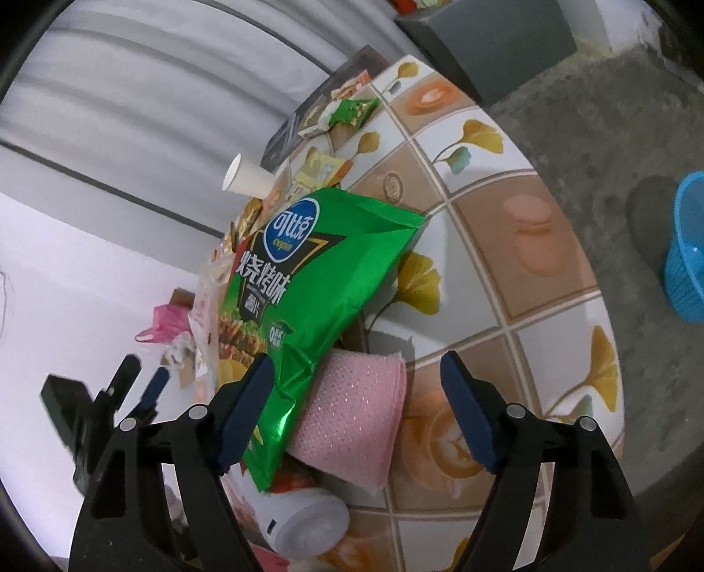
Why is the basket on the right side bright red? The basket on the right isn't red; it's blue.
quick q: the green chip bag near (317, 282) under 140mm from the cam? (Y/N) N
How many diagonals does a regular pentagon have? A regular pentagon has five diagonals.
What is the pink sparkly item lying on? The tile-patterned tabletop
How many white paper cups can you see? Just one
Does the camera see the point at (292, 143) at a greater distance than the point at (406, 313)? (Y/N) Y
